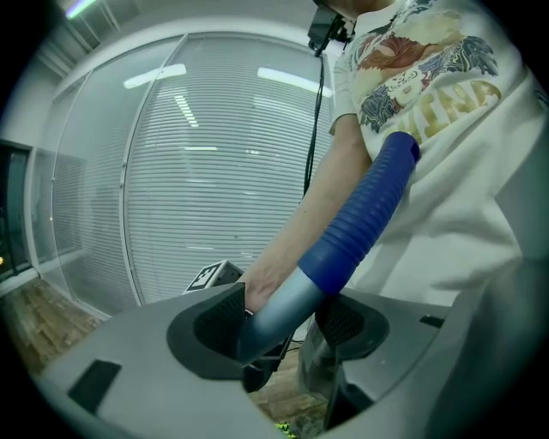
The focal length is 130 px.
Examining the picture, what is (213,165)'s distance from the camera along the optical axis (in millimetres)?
592

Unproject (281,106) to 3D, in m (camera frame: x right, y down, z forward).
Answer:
(0.024, -0.692, 0.638)

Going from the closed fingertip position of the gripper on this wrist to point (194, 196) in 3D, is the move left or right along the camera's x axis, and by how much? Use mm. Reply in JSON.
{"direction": "left", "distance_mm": 432}

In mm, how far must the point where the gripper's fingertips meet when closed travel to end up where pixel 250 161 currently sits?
659

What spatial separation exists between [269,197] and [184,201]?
44.7 cm

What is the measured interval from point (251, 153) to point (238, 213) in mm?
323

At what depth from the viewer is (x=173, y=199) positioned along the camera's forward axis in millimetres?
558

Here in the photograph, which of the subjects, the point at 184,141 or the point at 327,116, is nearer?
the point at 184,141

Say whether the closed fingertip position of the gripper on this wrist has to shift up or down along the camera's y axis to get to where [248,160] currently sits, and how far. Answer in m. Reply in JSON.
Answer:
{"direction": "up", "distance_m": 0.366}

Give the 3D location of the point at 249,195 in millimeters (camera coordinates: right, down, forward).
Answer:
(-149, -127, 660)

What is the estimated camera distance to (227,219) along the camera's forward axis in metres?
0.644

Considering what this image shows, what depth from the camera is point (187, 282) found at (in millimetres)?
622

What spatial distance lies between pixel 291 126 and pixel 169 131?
0.697m

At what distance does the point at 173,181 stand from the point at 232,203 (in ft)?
1.115

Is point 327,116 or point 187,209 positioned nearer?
point 187,209

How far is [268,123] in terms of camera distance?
2.087 feet

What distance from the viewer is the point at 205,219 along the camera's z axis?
0.614 m

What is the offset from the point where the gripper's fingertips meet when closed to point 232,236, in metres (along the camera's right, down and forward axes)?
(-0.246, 0.032, 0.551)

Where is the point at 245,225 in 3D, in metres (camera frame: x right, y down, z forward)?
(-0.170, 0.031, 0.673)

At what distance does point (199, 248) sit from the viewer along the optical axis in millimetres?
621

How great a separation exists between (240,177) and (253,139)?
0.223 metres

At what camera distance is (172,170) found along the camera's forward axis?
538 millimetres

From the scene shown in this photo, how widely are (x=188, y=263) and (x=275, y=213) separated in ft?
1.861

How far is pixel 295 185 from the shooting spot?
0.721 metres
